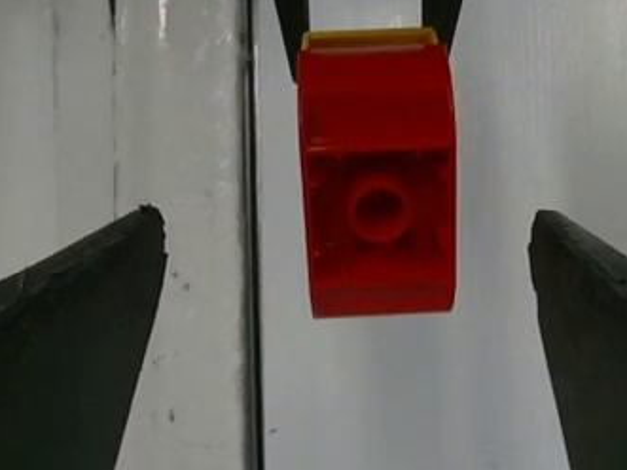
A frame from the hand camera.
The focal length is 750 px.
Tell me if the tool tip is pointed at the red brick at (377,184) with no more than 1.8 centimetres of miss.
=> Yes.
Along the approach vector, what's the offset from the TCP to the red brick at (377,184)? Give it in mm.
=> 7
